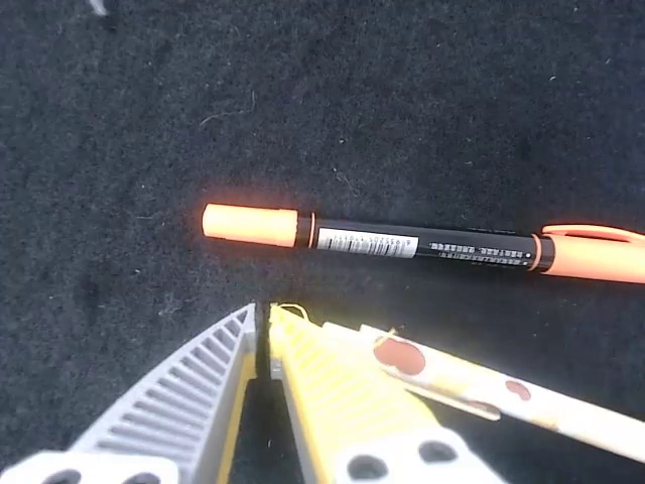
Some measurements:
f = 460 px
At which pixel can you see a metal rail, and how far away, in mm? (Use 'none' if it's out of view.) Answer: none
Where in the image can you see the orange-and-black marker? (Use 'none' if it's out of view.) Answer: (403, 245)
